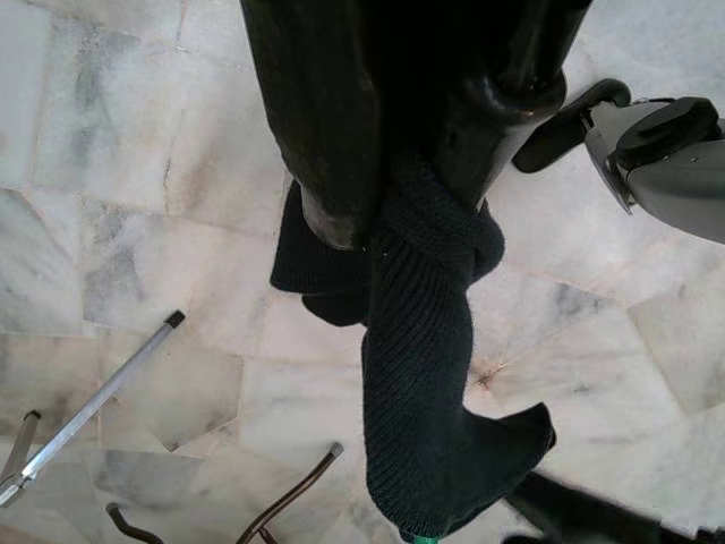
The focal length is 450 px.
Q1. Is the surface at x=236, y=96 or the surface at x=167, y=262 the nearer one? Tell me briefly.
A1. The surface at x=236, y=96 sits closer.

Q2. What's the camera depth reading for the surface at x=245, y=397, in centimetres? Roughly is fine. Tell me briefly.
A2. The camera is 99 cm from the surface at x=245, y=397.

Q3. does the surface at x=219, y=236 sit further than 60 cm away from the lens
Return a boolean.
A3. True

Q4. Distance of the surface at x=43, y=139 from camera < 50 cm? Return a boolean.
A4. False

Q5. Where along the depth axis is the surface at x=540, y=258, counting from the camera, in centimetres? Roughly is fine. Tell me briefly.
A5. About 83 cm.

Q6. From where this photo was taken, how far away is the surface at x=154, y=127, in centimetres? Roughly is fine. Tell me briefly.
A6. 76 cm, roughly.

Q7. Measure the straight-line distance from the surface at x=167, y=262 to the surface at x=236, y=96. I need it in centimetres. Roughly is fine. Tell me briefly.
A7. approx 34 cm

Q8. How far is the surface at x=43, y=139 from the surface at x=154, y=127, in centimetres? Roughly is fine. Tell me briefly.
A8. ~20 cm

